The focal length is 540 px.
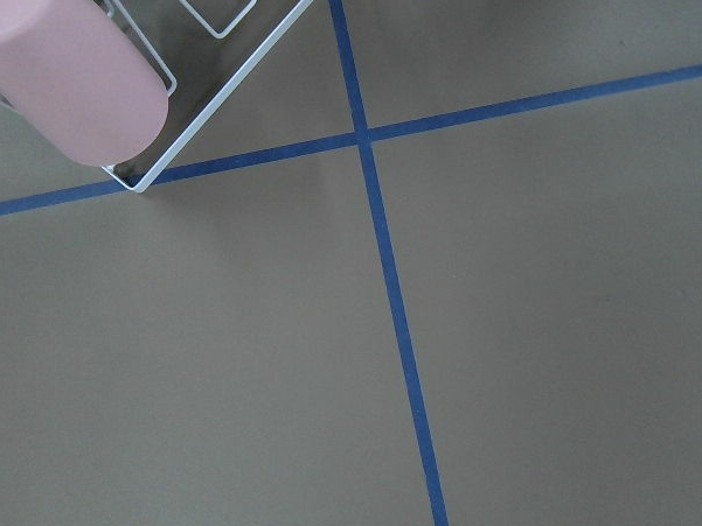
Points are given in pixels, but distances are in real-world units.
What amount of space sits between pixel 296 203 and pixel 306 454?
18.3 cm

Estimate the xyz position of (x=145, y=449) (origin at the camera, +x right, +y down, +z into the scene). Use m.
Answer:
(-0.148, 0.135, 0.393)

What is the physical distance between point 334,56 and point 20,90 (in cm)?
21.4

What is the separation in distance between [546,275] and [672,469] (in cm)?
16.7

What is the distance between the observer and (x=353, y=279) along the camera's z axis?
1.305 feet

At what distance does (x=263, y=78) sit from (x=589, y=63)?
9.57 inches

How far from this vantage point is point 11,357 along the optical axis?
39.6cm

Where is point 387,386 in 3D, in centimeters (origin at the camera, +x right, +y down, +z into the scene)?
(2.6, 9.0, 39.4)

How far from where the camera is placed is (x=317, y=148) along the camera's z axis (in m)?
0.402

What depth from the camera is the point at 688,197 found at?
39.9 centimetres

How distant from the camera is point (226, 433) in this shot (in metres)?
0.393

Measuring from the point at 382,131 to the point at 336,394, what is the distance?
197 millimetres

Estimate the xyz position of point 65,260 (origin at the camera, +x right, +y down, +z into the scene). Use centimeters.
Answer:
(-20.9, -0.2, 39.9)

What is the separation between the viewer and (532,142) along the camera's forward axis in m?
0.401

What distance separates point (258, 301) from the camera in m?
0.397

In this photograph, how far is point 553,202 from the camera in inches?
15.72

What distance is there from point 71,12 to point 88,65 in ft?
0.085

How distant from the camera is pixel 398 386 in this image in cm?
39.4
